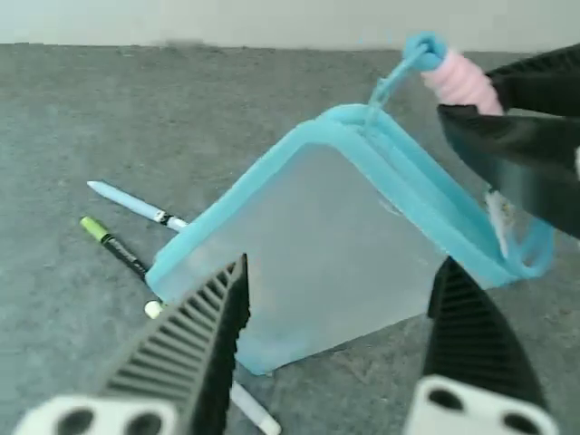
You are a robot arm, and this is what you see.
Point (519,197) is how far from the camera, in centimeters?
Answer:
It's roughly 12.2cm from the lens.
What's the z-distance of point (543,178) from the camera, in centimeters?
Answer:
About 10.9cm from the camera.
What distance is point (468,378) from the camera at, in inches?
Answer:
The camera is 3.2in from point (468,378).
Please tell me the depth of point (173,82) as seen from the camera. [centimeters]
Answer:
Point (173,82) sits about 43.2cm away.
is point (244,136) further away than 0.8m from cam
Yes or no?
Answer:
no
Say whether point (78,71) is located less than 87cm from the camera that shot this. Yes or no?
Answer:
yes
